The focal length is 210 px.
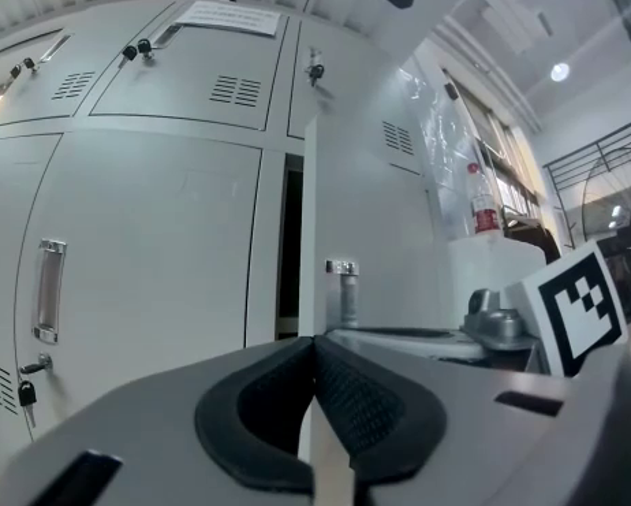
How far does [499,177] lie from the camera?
218.1cm

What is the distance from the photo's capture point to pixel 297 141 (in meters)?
0.257

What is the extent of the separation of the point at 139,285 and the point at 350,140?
0.333m

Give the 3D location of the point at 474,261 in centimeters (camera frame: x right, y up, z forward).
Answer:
(27.1, -1.8, 30.1)

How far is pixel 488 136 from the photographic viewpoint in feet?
8.825

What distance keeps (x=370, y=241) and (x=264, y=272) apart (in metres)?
0.144

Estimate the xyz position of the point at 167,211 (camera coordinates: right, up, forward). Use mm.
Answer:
(-156, 42, 186)

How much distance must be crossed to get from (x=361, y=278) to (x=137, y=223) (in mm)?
260

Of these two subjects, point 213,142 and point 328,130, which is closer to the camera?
point 213,142

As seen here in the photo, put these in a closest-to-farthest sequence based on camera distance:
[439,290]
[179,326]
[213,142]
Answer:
1. [179,326]
2. [213,142]
3. [439,290]

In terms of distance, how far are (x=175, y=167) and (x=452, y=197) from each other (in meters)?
0.624

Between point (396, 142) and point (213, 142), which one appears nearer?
point (213, 142)

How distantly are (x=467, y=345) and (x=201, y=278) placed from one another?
0.219 m

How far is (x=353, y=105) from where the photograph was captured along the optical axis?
0.313m

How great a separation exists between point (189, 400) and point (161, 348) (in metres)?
0.162

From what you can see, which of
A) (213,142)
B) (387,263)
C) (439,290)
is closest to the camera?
(213,142)

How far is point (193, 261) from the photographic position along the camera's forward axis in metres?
0.189

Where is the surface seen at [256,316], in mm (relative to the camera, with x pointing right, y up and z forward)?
(-60, -65, 202)

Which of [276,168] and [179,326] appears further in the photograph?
[276,168]

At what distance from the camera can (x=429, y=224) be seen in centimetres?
32.1

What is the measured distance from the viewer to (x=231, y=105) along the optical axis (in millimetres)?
232

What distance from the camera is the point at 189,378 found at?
6.4 centimetres

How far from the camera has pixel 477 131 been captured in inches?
85.63
